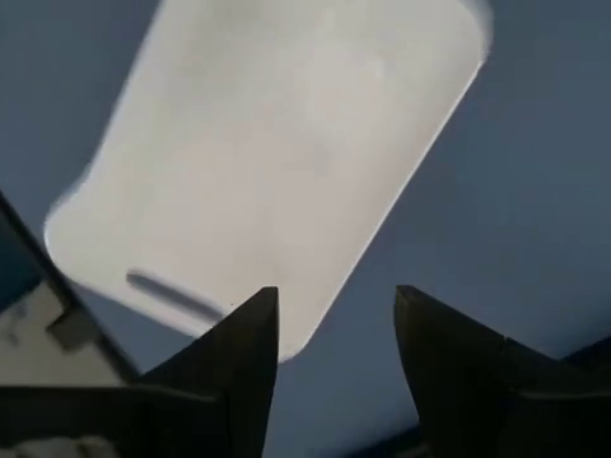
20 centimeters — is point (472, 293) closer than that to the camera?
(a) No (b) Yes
(a) No

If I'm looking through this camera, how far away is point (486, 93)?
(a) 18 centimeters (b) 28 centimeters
(b) 28 centimeters

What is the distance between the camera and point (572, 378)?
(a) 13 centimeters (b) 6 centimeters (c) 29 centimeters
(b) 6 centimeters

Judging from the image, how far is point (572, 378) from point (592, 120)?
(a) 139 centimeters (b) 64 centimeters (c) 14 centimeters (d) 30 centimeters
(d) 30 centimeters

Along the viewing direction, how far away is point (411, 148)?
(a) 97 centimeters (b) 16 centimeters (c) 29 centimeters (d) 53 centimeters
(c) 29 centimeters

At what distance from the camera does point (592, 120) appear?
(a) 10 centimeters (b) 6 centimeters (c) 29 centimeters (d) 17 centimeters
(c) 29 centimeters

